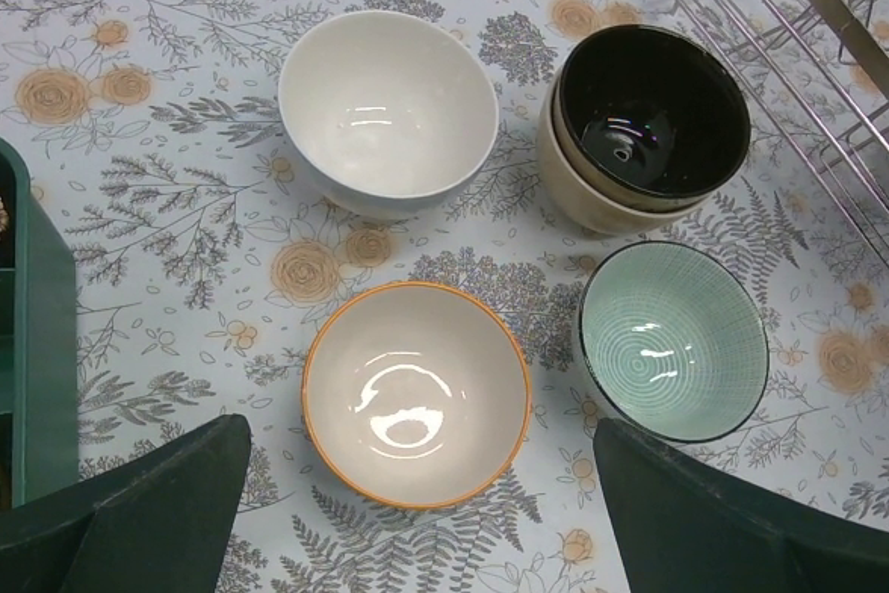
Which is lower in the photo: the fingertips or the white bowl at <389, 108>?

In the photo, the fingertips appear lower than the white bowl at <389, 108>.

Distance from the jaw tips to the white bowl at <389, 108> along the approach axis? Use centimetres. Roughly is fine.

The white bowl at <389, 108> lies ahead of the gripper tips, along the gripper axis, by 26 centimeters.

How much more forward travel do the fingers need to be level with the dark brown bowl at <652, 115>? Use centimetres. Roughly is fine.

The fingertips would draw level with the dark brown bowl at <652, 115> after a forward move of 27 centimeters.

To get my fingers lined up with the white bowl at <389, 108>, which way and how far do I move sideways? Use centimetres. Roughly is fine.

Compared with the fingertips, the white bowl at <389, 108> sits off to the side by 2 centimeters left.

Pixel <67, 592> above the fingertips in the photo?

No.

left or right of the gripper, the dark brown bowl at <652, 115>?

To bring the tool in line with the dark brown bowl at <652, 115>, nudge it right.

